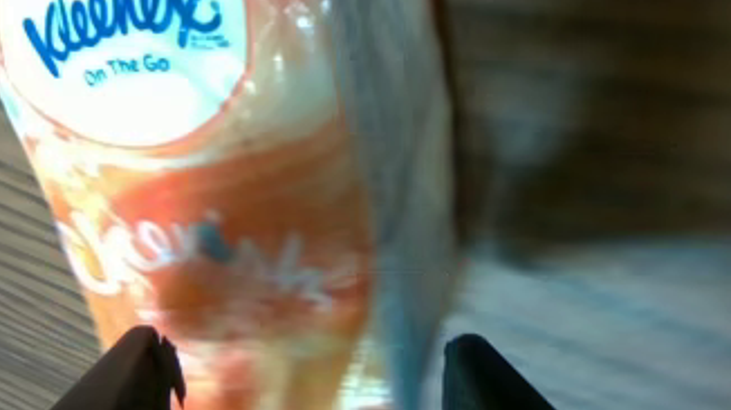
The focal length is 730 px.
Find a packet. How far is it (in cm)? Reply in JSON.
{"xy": [200, 23], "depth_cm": 7.4}
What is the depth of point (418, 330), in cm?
9.0
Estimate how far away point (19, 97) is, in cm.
8.8
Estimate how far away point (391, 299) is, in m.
0.09
